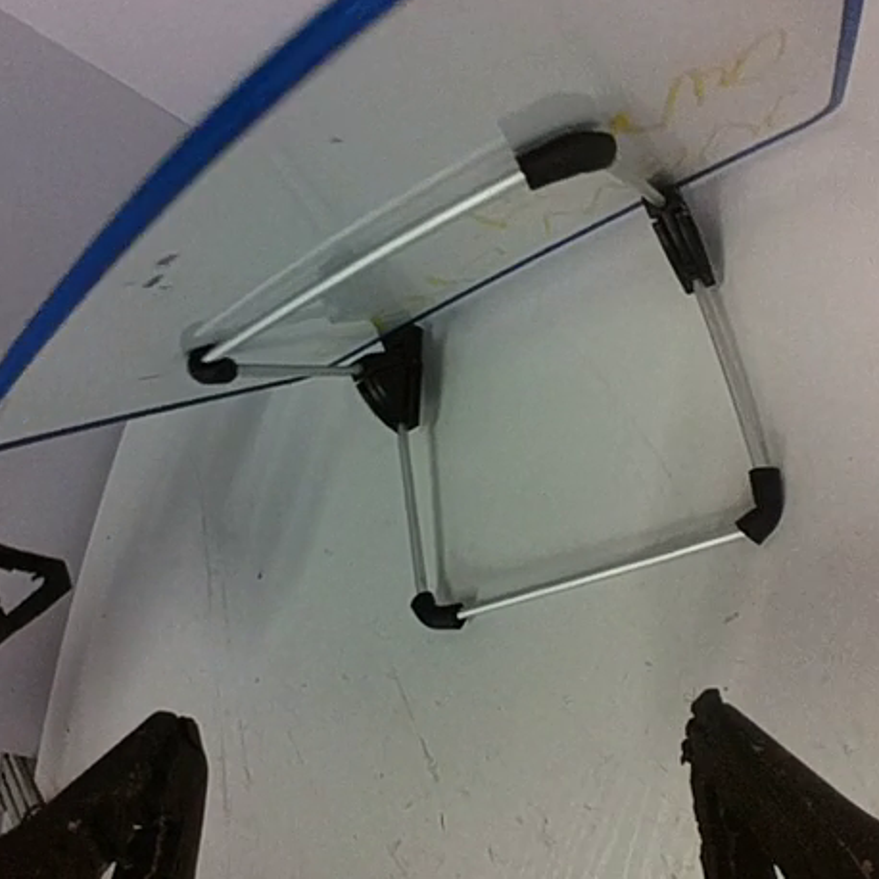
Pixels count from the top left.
### In the eye-in-hand camera, how far vertically is the whiteboard at (400, 102) from the gripper's approach line?
A: up: 9 cm B: down: 9 cm
A

